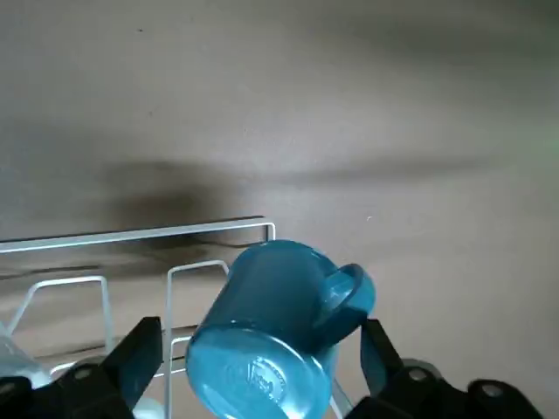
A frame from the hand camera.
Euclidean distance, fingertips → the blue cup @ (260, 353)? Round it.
about 2 centimeters
